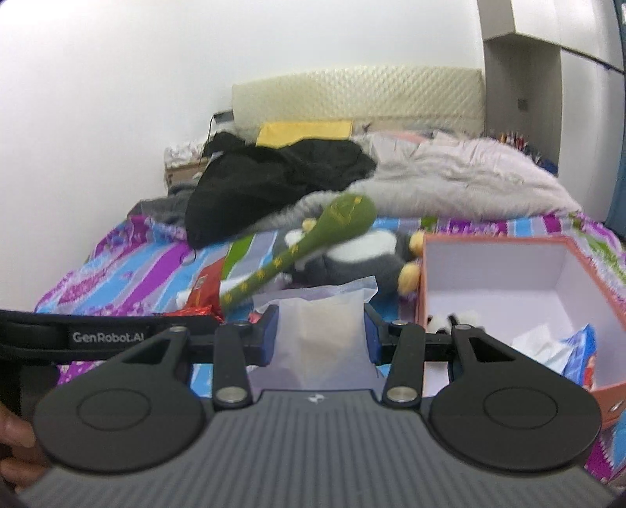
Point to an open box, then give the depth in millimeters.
x=508, y=281, 471 millimetres
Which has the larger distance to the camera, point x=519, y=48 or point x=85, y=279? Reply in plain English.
Between point x=519, y=48 and point x=85, y=279, the greater distance from the camera belongs to point x=519, y=48.
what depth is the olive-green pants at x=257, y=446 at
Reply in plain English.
I can't tell, because I don't see any olive-green pants.
